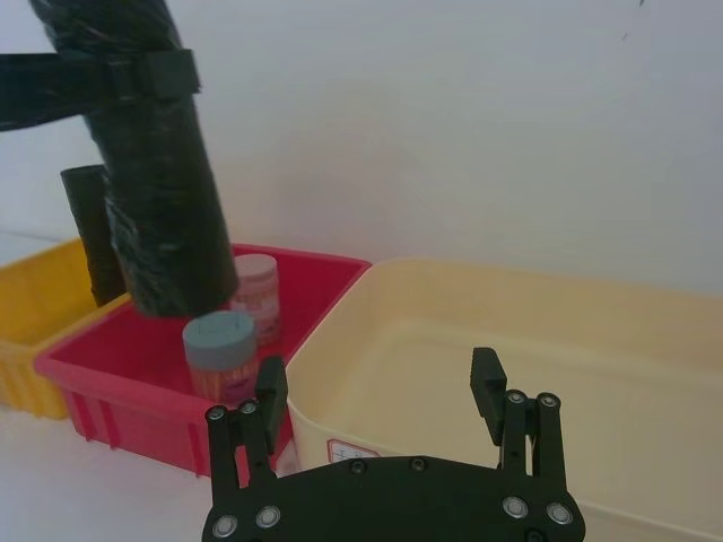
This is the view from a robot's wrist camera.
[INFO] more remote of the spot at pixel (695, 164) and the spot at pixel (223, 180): The spot at pixel (223, 180)
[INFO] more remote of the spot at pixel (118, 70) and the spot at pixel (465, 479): The spot at pixel (118, 70)
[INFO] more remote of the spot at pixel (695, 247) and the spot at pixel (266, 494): The spot at pixel (695, 247)
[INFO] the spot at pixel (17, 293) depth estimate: 0.446 meters
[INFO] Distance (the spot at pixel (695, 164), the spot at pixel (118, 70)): 0.437 meters
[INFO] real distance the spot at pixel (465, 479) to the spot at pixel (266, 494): 0.049 meters
